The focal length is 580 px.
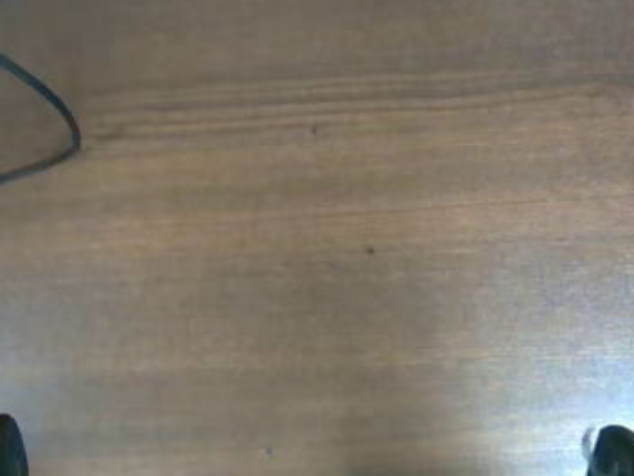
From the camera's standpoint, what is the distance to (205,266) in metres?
0.431

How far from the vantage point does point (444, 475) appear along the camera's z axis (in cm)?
39.6

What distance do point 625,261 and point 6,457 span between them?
0.406m

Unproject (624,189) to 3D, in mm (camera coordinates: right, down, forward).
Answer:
(214, -34, 407)

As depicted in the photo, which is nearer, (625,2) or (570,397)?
(570,397)

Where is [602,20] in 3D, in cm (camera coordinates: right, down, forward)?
(20.7, -15.8, 42.3)

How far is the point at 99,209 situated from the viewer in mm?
445

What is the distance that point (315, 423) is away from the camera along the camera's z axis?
40.9cm

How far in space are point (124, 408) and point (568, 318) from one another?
1.055ft

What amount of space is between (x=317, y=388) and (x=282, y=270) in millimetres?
88

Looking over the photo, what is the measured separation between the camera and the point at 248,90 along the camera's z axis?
44.4cm

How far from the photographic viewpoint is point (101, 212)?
0.444 metres

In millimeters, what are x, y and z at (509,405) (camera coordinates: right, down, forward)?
(131, 114, 397)

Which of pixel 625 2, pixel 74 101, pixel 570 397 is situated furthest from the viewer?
pixel 74 101

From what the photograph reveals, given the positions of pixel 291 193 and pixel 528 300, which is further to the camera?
pixel 291 193

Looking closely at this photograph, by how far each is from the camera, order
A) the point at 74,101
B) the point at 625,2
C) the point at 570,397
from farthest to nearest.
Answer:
the point at 74,101
the point at 625,2
the point at 570,397

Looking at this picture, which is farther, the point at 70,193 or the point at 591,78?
the point at 70,193

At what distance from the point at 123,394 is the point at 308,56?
0.287 m

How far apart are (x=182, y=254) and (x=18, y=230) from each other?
0.134 meters

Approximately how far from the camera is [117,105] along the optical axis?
454 millimetres

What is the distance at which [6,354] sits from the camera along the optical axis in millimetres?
438

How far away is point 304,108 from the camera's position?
43.8 centimetres

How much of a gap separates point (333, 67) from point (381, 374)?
22.9 centimetres
